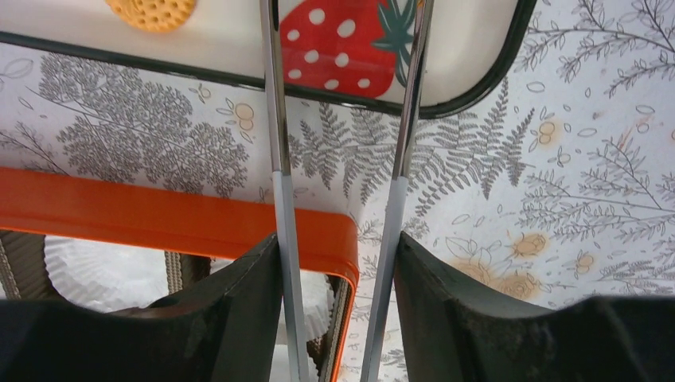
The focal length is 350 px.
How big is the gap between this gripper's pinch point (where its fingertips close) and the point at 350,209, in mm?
84

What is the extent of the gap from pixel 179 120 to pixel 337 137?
9.8 centimetres

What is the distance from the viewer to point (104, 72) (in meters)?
0.198

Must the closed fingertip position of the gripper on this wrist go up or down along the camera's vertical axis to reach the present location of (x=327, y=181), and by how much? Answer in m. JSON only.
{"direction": "up", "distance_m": 0.027}

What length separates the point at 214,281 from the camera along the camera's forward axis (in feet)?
0.296

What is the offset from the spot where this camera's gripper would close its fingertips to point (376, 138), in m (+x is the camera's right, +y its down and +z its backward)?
(0.022, -0.053, -0.061)

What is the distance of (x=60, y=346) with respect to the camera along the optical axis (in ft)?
0.111

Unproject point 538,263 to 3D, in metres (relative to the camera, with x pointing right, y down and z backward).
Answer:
(0.143, 0.049, -0.247)

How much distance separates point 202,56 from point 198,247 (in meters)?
0.106

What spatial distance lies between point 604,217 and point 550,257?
0.043m

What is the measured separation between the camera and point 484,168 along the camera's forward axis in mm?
217

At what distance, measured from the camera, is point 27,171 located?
226mm

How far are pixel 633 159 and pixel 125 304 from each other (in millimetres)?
366

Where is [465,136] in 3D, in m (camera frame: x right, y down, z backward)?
(0.076, -0.036, -0.209)

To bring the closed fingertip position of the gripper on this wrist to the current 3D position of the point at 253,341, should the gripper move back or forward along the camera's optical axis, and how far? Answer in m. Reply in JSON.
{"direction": "back", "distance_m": 0.059}

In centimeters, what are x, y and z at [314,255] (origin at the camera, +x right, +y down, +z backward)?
(-1.4, 3.3, -18.9)

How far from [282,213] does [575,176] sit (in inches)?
7.56

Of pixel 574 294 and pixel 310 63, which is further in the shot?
pixel 574 294

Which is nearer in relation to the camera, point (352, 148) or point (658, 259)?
point (352, 148)

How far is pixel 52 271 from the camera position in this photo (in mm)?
232

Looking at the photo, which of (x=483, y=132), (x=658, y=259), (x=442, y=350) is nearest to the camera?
(x=442, y=350)

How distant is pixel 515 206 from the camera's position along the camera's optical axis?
228 millimetres

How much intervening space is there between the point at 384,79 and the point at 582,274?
0.205 meters

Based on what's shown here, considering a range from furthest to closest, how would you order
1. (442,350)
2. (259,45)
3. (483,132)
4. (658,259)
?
(658,259)
(483,132)
(259,45)
(442,350)

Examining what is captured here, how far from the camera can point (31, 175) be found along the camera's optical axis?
222 millimetres

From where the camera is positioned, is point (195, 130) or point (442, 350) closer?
point (442, 350)

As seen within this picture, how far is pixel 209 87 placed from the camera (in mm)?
201
